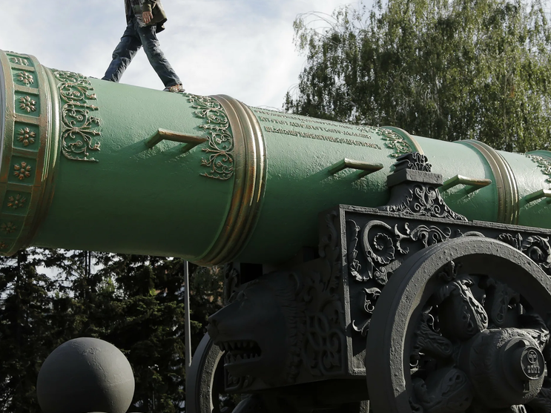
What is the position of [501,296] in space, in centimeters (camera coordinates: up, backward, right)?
(-57, -501, 143)

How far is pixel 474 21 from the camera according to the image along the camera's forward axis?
1969cm

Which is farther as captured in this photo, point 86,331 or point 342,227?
point 86,331

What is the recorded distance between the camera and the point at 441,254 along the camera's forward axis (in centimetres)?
466

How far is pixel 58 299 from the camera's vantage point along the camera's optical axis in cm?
2851

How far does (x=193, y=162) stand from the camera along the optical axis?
4864mm

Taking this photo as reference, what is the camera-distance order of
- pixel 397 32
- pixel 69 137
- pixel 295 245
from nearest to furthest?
1. pixel 69 137
2. pixel 295 245
3. pixel 397 32

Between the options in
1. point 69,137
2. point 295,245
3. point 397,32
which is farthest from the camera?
point 397,32

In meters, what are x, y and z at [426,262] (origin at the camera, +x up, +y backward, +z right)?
(-0.32, -4.58, 0.87)

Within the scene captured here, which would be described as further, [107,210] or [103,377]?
[103,377]

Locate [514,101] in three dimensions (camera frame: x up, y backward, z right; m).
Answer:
(2.42, -18.41, 5.53)

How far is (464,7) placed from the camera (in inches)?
788

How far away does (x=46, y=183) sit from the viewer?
4.46 meters

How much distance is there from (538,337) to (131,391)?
469cm

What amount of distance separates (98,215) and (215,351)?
2.25m

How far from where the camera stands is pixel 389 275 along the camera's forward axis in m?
5.02

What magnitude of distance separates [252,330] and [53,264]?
2570cm

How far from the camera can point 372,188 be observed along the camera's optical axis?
18.2 ft

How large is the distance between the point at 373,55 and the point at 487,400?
16.3m

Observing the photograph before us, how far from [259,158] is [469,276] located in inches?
59.8

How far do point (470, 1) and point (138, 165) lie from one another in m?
17.2

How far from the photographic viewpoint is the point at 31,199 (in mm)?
4443

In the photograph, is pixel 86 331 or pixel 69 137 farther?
pixel 86 331
